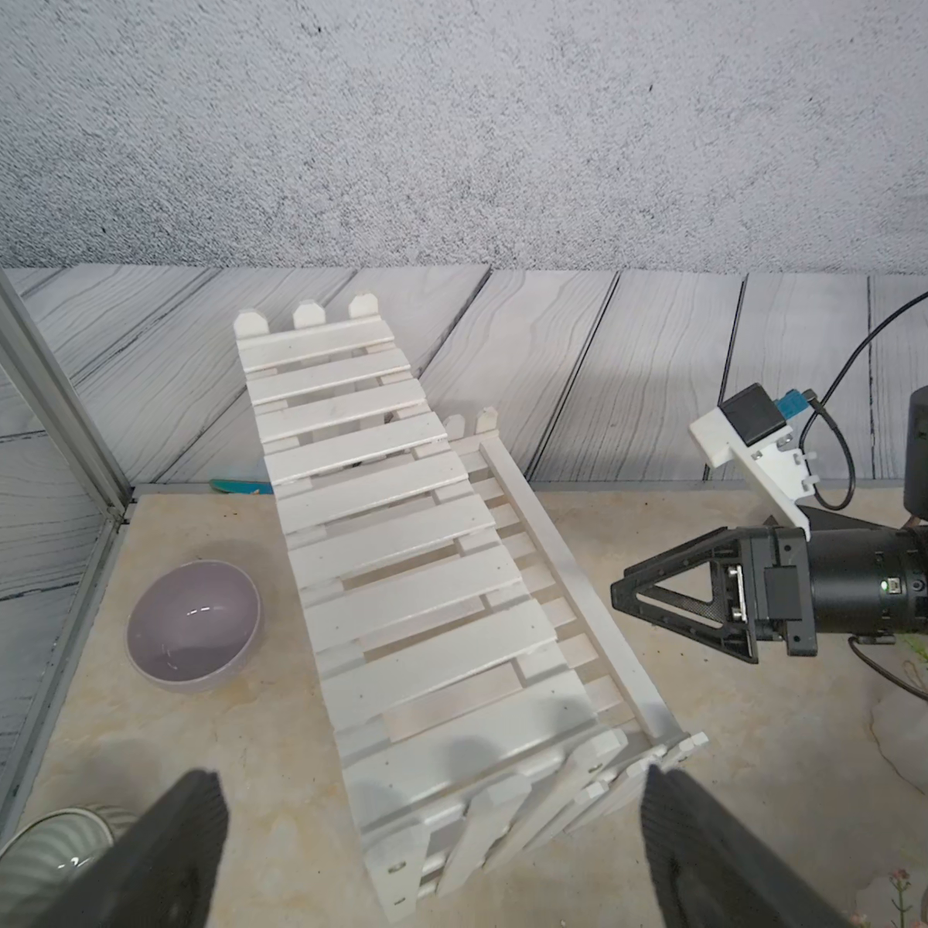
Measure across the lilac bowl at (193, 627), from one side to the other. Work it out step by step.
Real span ≈ 9.9 cm
Edges: (165, 573), (221, 670)
Span in the image = √((221 − 165)² + (670 − 573)²) = 112 px
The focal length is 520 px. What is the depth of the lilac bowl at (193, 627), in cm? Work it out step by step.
Depth = focal length × real span / span in the image = 520 × 9.9 / 112 = 46.0 cm
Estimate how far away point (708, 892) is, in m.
0.072
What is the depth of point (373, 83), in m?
0.365
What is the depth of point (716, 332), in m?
0.525
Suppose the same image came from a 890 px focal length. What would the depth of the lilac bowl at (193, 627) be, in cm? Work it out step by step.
Depth = focal length × real span / span in the image = 890 × 9.9 / 112 = 78.7 cm
